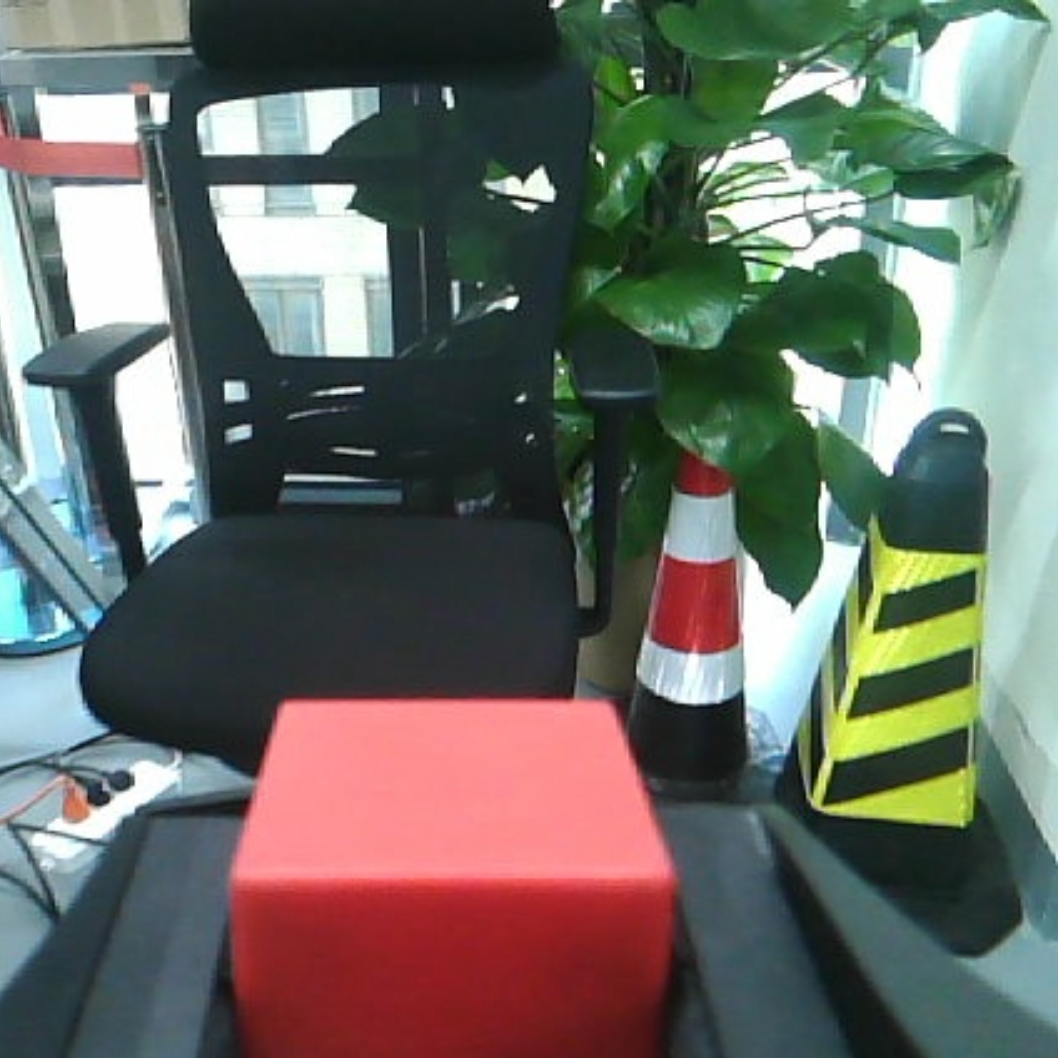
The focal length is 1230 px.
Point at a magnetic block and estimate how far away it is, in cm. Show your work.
Position in the image: (460, 892)
Endpoints: (233, 949), (669, 949)
Size in the image = 669 - 233 = 436 px
True size ≈ 3.0 cm
Distance = focal length × true size / size in the image = 1230 × 3.0 / 436 = 8.5 cm
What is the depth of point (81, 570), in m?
1.653
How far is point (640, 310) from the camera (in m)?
1.392
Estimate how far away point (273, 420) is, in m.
1.481
